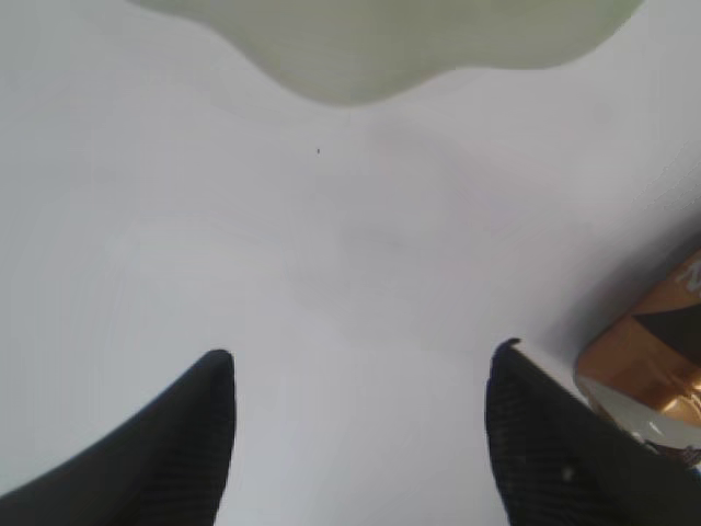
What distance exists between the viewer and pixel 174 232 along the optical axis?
23.5 centimetres

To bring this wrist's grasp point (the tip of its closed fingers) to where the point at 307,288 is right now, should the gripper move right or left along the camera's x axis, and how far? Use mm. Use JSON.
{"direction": "left", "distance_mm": 22}

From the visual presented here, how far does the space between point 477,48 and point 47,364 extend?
0.786ft

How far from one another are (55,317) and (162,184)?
8.5cm

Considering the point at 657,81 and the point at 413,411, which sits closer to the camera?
the point at 657,81

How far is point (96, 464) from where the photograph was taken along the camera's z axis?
76mm

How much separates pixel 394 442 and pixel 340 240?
0.109 metres

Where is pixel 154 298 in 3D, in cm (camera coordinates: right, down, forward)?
(-8.9, 2.4, 24.6)

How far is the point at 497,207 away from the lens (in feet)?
0.742

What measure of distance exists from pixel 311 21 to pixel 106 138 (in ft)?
0.314

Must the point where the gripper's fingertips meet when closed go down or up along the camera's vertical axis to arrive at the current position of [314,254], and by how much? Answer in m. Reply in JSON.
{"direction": "up", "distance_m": 0.028}

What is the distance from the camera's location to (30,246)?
9.41 inches

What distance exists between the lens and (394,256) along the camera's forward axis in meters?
0.235

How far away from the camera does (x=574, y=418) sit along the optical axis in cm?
8.8

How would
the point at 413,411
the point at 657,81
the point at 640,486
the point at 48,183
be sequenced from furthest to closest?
the point at 413,411, the point at 48,183, the point at 657,81, the point at 640,486

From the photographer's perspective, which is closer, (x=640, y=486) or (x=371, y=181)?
(x=640, y=486)

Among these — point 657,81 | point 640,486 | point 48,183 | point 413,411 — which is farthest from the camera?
point 413,411

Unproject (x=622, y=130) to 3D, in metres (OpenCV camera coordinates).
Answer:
(0.107, -0.045, 0.214)

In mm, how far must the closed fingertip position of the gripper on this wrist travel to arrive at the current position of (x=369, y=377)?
140

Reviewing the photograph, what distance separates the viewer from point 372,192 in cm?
22.6

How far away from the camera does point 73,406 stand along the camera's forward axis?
0.879ft

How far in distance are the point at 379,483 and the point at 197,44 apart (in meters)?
0.224

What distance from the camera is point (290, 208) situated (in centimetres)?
22.9

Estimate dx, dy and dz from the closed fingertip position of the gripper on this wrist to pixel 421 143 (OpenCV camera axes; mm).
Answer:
(26, -73, 98)

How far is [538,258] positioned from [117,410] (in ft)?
0.698

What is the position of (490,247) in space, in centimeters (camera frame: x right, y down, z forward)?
(6.0, 0.1, 23.2)
